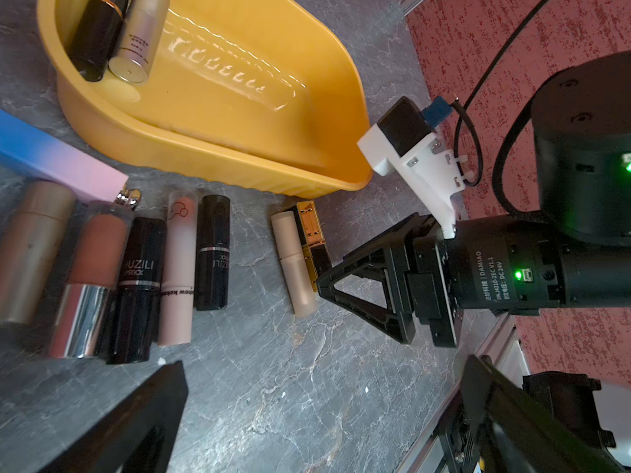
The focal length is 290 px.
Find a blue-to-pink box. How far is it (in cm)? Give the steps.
Location: (33, 151)
Edge pixels: (24, 175), (46, 133)
Span in the image = sqrt((46 - 24)^2 + (175 - 133)^2) = 47 px
Actual span ≈ 2.3 cm
Depth = focal length * actual span / span in the image = 290 * 2.3 / 47 = 14.2 cm
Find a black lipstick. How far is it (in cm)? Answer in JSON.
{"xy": [98, 29], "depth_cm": 18.5}
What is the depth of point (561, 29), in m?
0.56
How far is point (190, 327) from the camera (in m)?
0.18
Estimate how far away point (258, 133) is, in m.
0.28
